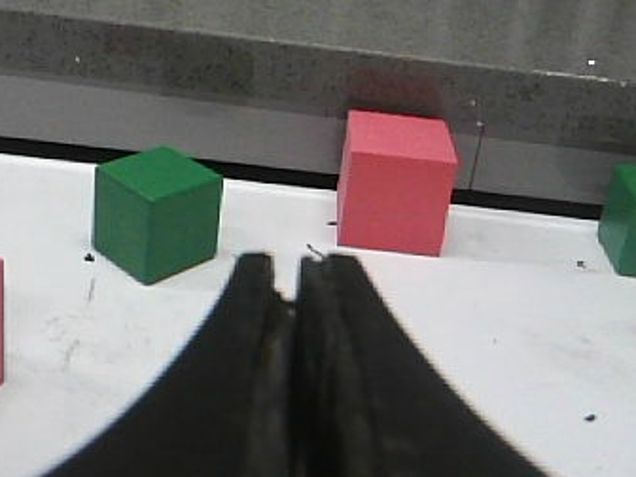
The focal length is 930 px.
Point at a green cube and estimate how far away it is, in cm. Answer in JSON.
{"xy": [158, 197], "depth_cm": 45.2}
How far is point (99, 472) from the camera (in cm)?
6.7
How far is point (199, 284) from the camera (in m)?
0.474
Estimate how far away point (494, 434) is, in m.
0.078
